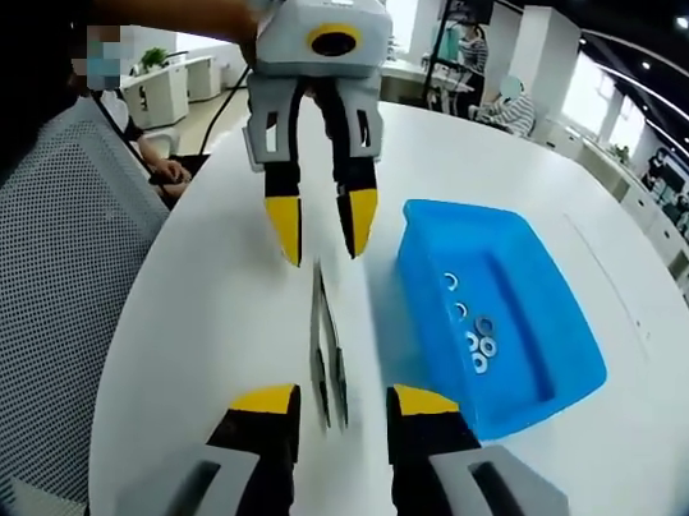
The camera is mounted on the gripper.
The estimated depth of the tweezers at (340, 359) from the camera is 16 centimeters.
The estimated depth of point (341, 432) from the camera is 13 centimeters.
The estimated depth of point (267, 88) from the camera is 14 centimeters.
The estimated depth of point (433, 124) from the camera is 55 centimeters.
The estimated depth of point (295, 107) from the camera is 15 centimeters.
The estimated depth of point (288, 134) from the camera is 15 centimeters.
